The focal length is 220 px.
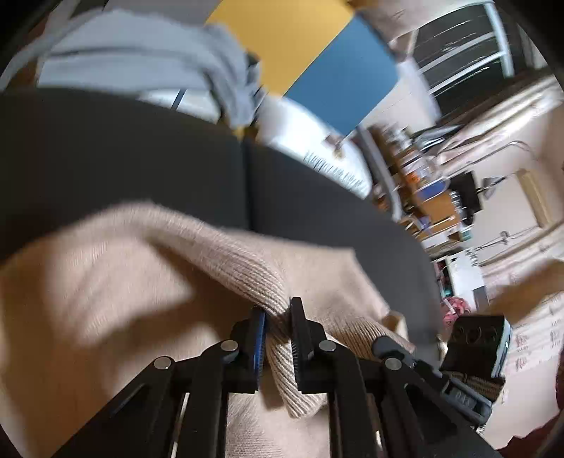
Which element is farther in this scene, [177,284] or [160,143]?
[160,143]

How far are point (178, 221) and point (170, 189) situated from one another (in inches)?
2.65

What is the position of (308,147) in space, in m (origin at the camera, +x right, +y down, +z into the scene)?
(0.087, -0.276, 0.565)

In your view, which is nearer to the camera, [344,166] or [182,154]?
[182,154]

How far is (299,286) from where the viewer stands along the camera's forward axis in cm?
20.3

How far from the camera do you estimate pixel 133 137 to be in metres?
0.160

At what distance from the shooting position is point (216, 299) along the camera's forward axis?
0.140 metres

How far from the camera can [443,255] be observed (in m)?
2.253

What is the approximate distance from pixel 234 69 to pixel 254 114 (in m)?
0.165

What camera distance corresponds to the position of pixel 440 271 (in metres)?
2.223

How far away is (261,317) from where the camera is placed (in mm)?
101

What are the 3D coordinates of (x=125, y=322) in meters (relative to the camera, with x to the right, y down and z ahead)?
(-0.094, 0.048, 0.103)

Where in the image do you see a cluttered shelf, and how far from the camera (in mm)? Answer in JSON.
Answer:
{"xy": [423, 183], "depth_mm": 1241}

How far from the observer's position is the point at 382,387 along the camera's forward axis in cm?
6.0

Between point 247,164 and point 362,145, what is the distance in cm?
78.3

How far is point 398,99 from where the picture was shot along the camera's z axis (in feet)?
3.071

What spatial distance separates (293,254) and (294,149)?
0.421 m

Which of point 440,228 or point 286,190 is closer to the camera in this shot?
point 286,190
